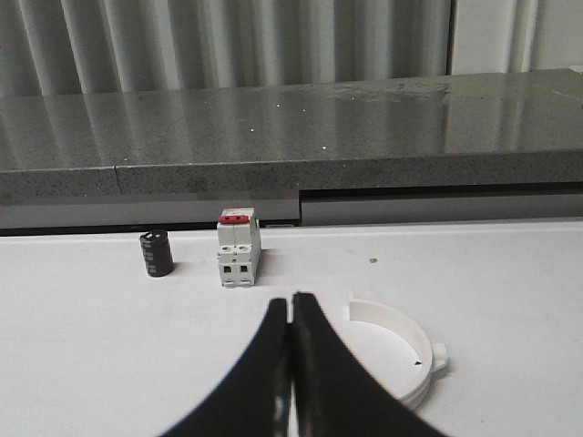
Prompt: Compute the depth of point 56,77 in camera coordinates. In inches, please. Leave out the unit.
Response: 44.5

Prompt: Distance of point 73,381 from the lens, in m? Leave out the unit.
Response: 0.370

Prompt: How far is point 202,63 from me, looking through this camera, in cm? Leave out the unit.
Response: 111.6

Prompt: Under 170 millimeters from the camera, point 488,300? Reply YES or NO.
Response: NO.

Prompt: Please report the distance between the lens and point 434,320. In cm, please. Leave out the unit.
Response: 41.0

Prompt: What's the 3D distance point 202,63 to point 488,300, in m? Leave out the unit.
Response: 0.912

